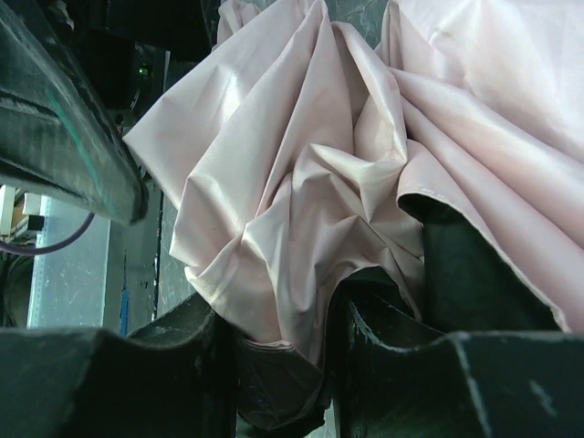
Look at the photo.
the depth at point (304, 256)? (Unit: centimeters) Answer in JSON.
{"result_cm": 8.3}

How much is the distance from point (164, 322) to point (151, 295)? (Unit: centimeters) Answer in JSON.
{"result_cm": 22.9}

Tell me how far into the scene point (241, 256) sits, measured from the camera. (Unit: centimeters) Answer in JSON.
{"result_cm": 8.2}

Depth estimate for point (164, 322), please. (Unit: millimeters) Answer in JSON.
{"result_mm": 82}

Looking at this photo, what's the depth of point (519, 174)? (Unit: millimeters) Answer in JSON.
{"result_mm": 97}

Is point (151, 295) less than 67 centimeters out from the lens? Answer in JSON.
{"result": true}

